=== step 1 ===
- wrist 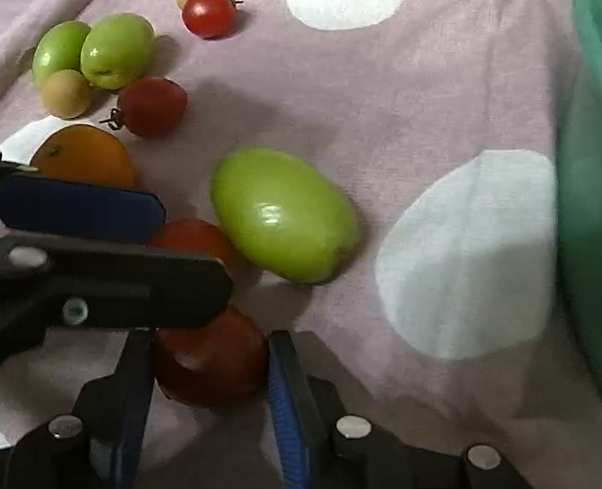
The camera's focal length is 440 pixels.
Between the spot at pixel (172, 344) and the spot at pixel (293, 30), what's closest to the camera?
Closer: the spot at pixel (172, 344)

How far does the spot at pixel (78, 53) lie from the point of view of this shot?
Maybe 200 millimetres.

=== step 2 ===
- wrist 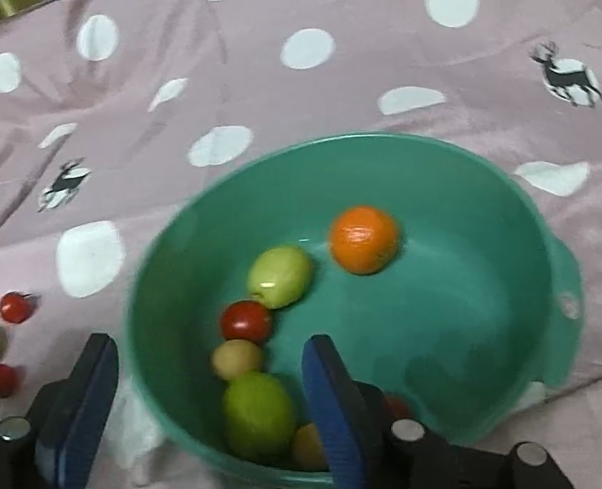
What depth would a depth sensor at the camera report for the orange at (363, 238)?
Maybe 265 millimetres.

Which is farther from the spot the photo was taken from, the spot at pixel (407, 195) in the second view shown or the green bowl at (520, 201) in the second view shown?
The spot at pixel (407, 195) in the second view shown is the more distant one.

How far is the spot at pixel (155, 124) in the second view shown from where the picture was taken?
The camera is 508 millimetres from the spot at pixel (155, 124) in the second view shown.

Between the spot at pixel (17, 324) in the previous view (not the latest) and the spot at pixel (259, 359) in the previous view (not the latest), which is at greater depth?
The spot at pixel (259, 359) in the previous view (not the latest) is the more distant one.

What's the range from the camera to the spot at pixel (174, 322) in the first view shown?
The camera is 97 millimetres from the spot at pixel (174, 322) in the first view shown.

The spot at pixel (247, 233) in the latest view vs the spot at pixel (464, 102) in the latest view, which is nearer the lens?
Going with the spot at pixel (247, 233) in the latest view.

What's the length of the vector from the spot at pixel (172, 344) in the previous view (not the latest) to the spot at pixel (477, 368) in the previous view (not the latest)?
It comes to 79 millimetres.

